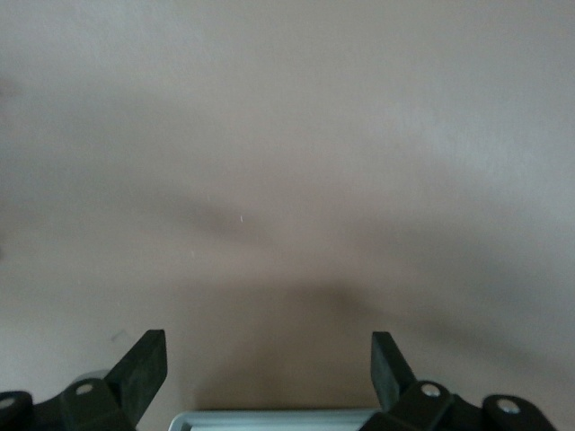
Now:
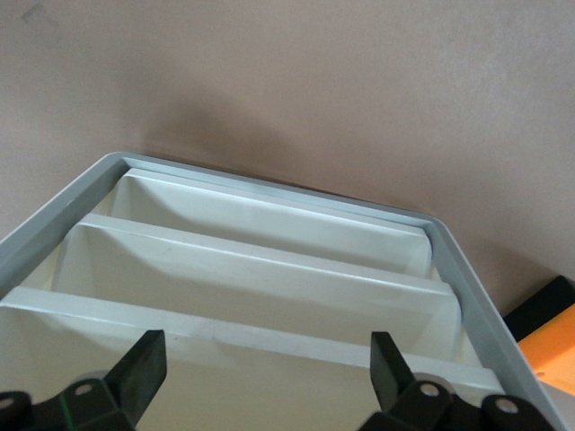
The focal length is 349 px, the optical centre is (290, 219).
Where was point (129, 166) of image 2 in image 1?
[191, 425]
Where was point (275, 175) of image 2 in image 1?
[300, 403]
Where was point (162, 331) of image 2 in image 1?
on the gripper
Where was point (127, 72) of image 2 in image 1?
[183, 358]
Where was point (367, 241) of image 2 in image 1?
out of view
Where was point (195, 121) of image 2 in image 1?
[235, 379]
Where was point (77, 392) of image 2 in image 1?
on the gripper
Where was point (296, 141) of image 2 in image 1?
[311, 378]
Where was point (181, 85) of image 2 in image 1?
[222, 359]
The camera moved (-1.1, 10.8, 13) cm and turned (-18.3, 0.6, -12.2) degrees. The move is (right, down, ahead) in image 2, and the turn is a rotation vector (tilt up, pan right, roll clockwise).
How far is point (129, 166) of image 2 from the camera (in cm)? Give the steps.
In image 1: (191, 425)
Lens distortion: small
With the camera's turn undone = (191, 425) rotated by (18.3, -0.6, 12.2) degrees = (172, 274)
Shift in y = 274 - 166 = 108 px
Pixels from centre = 274 - 219 = 55 px
Depth = (focal length * move down - pixels from centre * move ahead) / shift = (349 * 10.8 - 55 * 13) / 108 = (3769.2 - 715) / 108 = 3054.2 / 108 = 28.3 cm
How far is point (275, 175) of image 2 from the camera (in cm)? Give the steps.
In image 1: (300, 403)
Lens distortion: small
With the camera's turn undone = (300, 403) rotated by (18.3, -0.6, 12.2) degrees = (272, 276)
Shift in y = 276 - 175 = 101 px
Pixels from centre = 276 - 219 = 57 px
Depth = (focal length * move down - pixels from centre * move ahead) / shift = (349 * 10.8 - 57 * 13) / 101 = (3769.2 - 741) / 101 = 3028.2 / 101 = 30.0 cm
